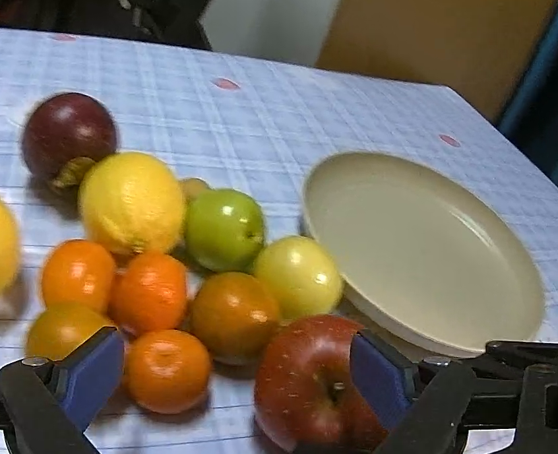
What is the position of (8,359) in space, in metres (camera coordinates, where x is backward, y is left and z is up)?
(-0.189, 0.118, -0.060)

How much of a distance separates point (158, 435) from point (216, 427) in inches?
1.03

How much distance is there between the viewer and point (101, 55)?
43.4cm

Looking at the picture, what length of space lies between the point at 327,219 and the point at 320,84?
261mm

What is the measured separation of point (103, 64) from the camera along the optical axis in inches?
16.51

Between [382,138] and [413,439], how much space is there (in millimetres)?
433

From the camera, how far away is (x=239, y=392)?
0.22 metres

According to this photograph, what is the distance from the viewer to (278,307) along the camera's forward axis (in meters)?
0.22

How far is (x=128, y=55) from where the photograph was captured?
1.477 feet

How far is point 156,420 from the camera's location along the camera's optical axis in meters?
0.20

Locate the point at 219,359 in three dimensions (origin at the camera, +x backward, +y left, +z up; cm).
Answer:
(-21.1, 2.6, -5.9)

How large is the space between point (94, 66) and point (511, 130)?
0.65 meters

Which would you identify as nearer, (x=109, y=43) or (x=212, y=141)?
(x=212, y=141)

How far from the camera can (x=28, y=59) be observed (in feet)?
1.27

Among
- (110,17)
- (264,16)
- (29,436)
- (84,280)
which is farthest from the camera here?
(264,16)

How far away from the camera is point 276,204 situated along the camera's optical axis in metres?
0.34

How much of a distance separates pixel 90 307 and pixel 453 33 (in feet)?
2.23

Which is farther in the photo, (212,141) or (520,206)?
(520,206)

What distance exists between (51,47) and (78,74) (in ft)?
0.21

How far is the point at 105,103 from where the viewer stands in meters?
0.37

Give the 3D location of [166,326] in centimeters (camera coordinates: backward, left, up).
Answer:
(-20.5, 4.8, -4.3)

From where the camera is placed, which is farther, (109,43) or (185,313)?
(109,43)

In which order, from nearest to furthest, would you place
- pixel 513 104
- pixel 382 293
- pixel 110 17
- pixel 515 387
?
pixel 515 387
pixel 382 293
pixel 513 104
pixel 110 17
